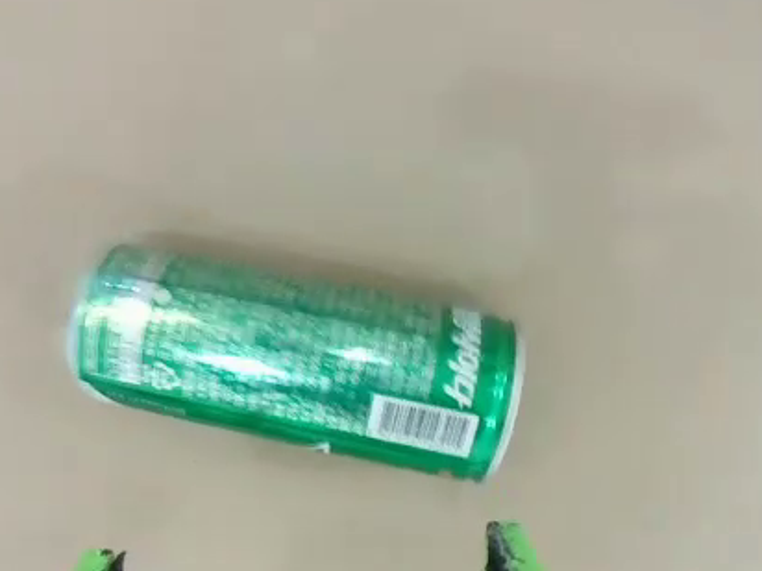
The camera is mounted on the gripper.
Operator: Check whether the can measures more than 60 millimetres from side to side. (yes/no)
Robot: no
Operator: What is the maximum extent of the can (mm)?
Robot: around 131 millimetres
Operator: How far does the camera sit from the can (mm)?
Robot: around 184 millimetres
